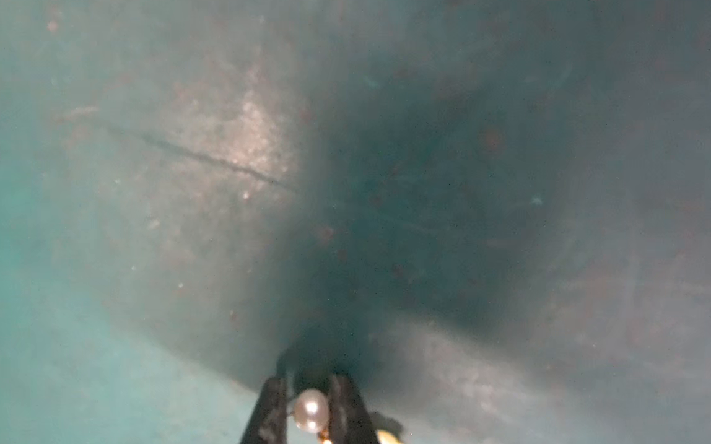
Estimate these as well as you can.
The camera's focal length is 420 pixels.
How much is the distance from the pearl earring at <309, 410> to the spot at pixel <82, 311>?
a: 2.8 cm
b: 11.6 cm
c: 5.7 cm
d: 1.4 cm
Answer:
c: 5.7 cm
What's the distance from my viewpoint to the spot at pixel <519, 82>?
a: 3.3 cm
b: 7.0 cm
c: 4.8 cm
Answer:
b: 7.0 cm
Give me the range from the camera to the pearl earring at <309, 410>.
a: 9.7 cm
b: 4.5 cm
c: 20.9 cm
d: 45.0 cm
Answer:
a: 9.7 cm
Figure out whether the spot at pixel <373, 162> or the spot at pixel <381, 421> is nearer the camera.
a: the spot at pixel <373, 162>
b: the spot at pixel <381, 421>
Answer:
a: the spot at pixel <373, 162>
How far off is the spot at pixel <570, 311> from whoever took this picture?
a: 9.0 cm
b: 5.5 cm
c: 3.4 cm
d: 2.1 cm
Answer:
a: 9.0 cm
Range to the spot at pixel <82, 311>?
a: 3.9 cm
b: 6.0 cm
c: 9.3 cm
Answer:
c: 9.3 cm
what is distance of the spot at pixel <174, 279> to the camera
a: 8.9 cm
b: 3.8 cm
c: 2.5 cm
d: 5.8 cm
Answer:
a: 8.9 cm
